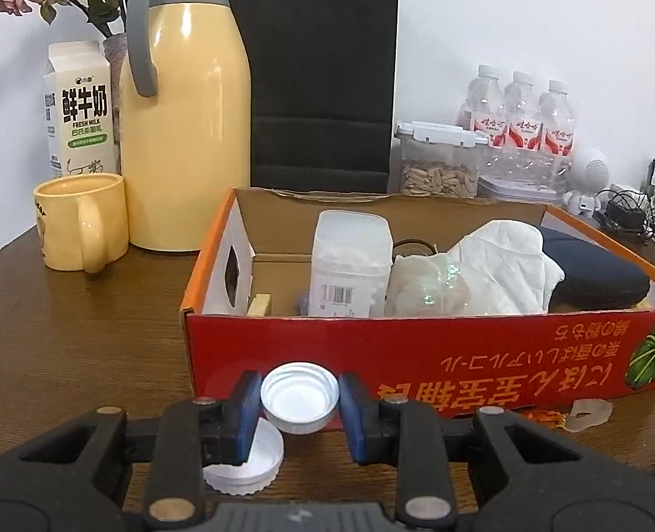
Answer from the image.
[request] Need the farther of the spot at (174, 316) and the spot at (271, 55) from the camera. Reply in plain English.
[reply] The spot at (271, 55) is deeper.
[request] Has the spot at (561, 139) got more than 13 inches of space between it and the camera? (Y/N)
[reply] Y.
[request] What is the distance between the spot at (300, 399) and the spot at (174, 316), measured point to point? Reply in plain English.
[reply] Estimated: 8.0 inches.
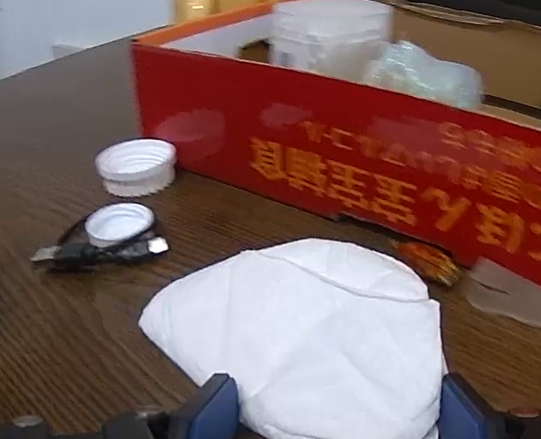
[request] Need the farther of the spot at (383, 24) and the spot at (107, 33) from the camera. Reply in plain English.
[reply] The spot at (107, 33) is deeper.
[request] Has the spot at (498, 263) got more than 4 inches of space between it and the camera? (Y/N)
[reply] Y.
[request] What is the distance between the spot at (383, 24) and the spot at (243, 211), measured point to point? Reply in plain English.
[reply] Estimated: 5.0 inches.
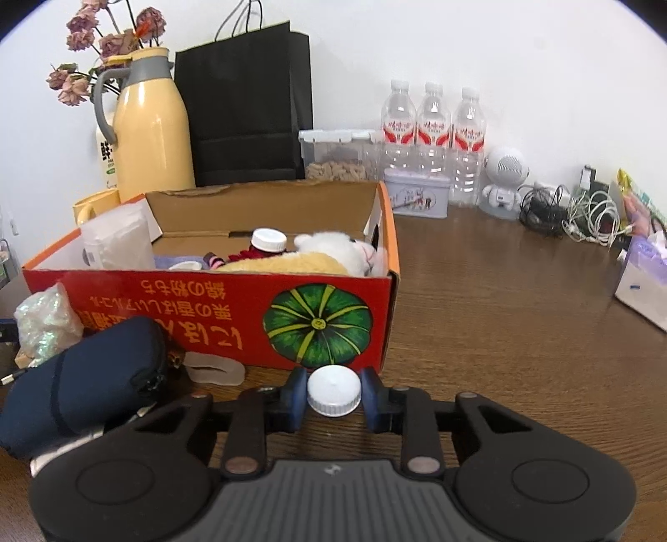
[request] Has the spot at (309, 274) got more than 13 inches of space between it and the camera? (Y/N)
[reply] N.
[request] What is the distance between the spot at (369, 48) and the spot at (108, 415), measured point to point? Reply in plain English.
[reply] Estimated: 25.0 inches.
